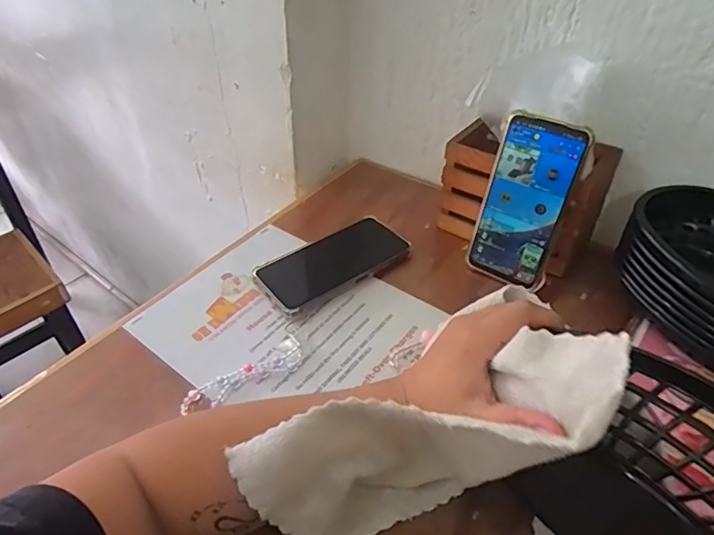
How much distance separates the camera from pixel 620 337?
0.237 metres

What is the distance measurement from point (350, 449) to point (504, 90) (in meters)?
0.389

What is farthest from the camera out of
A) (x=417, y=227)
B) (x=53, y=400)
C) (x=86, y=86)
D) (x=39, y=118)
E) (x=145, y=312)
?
(x=39, y=118)

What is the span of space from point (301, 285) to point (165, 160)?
55.7 cm

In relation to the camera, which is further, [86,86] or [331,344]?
[86,86]

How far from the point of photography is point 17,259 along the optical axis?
3.362 feet

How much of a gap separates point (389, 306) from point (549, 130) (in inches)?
8.56

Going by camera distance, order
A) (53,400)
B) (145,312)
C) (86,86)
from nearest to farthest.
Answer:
(53,400), (145,312), (86,86)

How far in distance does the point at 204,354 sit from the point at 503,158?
33.5cm

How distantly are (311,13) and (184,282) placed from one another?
1.045 ft

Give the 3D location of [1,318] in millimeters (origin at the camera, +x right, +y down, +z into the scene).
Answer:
(-666, 96, 898)

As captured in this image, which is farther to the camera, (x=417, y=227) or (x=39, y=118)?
(x=39, y=118)

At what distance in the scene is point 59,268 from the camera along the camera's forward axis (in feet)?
5.119

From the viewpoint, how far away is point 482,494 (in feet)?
1.188

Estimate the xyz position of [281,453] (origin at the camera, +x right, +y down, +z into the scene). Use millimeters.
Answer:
(-45, 109, 289)

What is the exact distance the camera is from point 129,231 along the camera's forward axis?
3.926 ft

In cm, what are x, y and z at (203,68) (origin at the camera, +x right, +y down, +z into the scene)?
(-20.1, -26.1, 64.0)

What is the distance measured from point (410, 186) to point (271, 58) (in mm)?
232

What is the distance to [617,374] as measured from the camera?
233mm

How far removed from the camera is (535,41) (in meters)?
0.492

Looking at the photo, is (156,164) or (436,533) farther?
(156,164)

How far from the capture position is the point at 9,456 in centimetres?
37.8

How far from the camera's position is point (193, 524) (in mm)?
292
